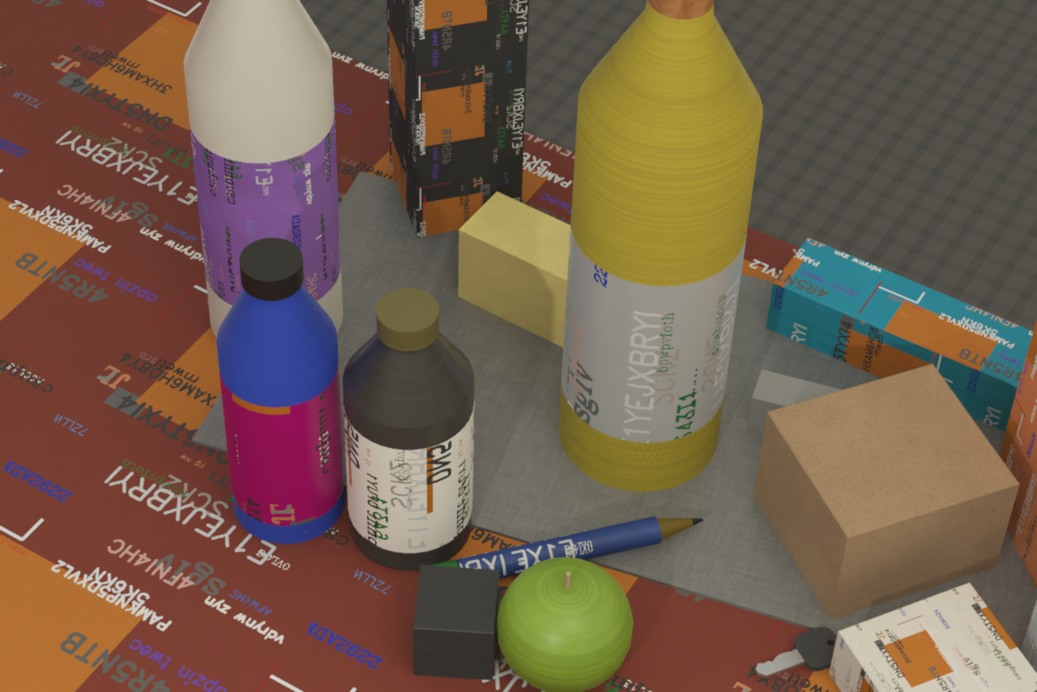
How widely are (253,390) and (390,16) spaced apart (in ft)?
0.964

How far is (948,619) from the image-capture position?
1.094 m

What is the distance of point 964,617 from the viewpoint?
43.12 inches

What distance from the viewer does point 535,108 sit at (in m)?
2.698

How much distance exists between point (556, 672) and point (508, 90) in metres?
0.360

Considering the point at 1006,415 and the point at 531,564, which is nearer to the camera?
the point at 531,564

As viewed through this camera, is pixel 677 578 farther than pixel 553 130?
No

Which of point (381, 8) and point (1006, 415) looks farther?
point (381, 8)

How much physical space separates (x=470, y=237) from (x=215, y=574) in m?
0.243

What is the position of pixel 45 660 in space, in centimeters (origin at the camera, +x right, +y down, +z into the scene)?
(-23.6, 15.7, 111.0)

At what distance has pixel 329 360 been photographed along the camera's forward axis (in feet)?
3.562

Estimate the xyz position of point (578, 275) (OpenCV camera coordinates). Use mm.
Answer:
(30, -35, 1112)

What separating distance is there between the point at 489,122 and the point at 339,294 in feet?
0.434

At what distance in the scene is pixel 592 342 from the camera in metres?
1.128

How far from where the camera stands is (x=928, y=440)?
3.717 ft

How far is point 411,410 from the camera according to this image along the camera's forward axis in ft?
3.510

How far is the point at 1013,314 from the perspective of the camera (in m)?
2.475

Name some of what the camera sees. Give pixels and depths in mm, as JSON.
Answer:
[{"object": "cube", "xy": [455, 622], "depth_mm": 1084}, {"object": "bottle", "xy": [409, 437], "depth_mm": 1077}]
